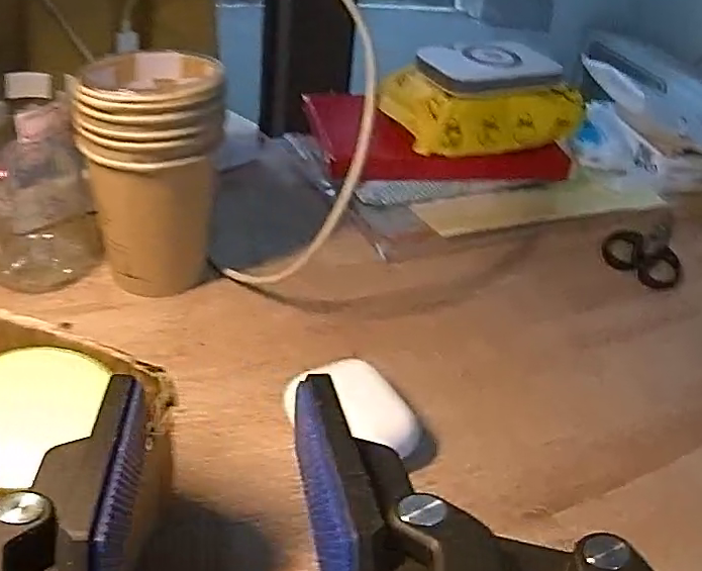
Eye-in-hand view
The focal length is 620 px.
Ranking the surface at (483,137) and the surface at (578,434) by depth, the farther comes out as the surface at (483,137).
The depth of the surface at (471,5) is 208.7 centimeters.
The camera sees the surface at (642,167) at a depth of 47.1 centimeters.
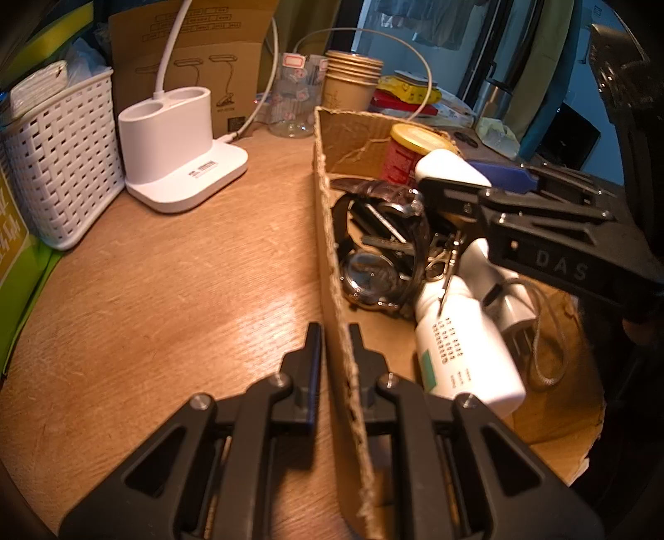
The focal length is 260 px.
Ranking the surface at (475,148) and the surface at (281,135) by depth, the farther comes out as the surface at (475,148).
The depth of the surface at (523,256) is 7.0 centimeters.
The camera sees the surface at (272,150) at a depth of 25.0 centimeters.
